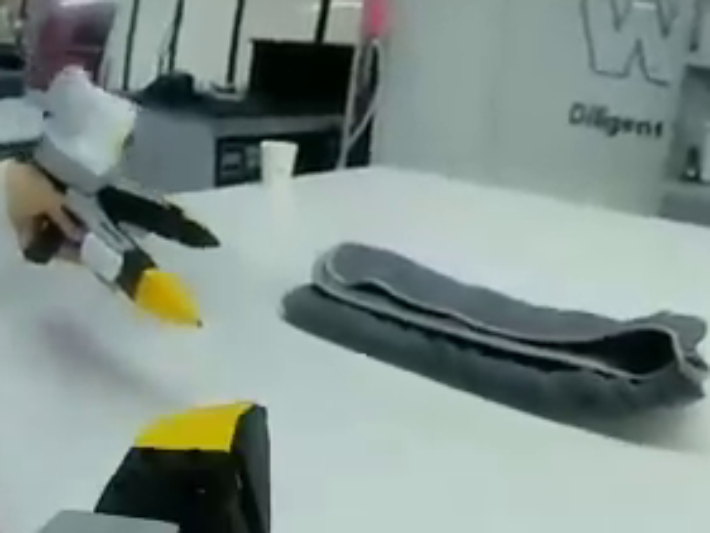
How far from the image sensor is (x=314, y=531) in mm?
267

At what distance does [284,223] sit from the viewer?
31.97 inches

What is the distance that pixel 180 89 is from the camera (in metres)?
2.761

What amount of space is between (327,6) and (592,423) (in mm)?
3991

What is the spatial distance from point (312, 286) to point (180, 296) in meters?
0.186

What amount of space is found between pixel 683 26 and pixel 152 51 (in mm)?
5002

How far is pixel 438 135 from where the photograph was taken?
2888mm

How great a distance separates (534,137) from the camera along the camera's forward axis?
2702 millimetres

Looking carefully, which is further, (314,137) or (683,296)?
(314,137)

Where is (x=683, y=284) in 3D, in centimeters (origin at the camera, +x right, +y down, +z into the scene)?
(44.3, 3.6, 63.6)

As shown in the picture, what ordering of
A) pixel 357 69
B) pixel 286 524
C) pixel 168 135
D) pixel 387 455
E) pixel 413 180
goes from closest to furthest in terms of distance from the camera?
1. pixel 286 524
2. pixel 387 455
3. pixel 413 180
4. pixel 168 135
5. pixel 357 69

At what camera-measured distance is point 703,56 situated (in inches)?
65.35

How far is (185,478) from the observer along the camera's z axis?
9.2 centimetres

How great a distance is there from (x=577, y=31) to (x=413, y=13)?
0.932m

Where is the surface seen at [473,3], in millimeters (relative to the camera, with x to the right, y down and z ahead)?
(578, -1415, 2597)

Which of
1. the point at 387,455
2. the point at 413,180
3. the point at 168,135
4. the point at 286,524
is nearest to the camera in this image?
the point at 286,524

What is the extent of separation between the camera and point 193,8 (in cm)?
460.8

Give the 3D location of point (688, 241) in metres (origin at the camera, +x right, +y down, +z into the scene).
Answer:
(0.620, -0.034, 0.865)

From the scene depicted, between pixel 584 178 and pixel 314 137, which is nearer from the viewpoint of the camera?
pixel 584 178

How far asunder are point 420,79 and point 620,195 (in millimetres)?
1279

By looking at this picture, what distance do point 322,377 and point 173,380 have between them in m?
0.120

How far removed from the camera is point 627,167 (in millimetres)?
2468

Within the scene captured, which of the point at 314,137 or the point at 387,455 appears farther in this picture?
the point at 314,137
